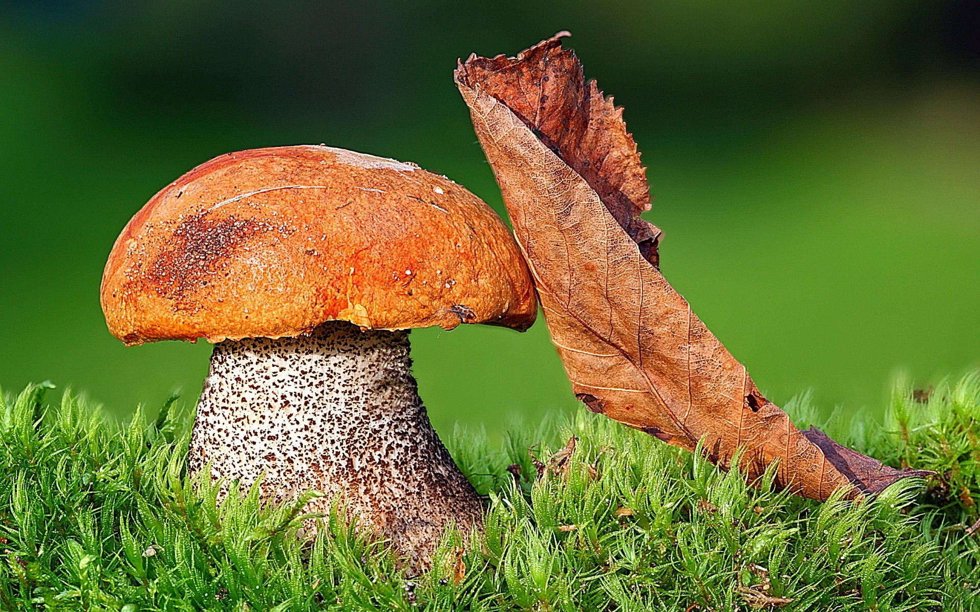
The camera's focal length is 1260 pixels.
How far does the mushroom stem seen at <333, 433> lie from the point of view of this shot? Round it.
20 cm
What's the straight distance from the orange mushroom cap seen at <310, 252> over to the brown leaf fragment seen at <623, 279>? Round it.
4 cm
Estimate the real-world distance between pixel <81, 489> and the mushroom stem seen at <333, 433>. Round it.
4 cm
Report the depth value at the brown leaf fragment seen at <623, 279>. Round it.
18 cm
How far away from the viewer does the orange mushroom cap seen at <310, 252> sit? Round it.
17 cm
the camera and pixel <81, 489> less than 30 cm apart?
yes
